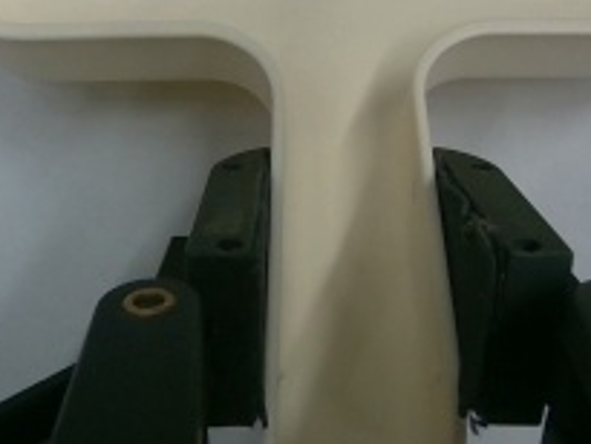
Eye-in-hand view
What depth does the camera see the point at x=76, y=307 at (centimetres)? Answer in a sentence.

The point at x=76, y=307 has a depth from the camera of 13.5cm.

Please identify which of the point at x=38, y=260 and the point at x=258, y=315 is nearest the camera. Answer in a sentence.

From the camera's viewpoint, the closer of the point at x=38, y=260 and the point at x=258, y=315 is the point at x=258, y=315.

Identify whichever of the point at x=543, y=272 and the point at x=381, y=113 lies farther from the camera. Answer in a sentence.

For the point at x=543, y=272 versus the point at x=381, y=113, the deeper object is the point at x=381, y=113.

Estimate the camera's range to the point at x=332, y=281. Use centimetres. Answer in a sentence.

The camera is separated from the point at x=332, y=281 by 10.5cm.

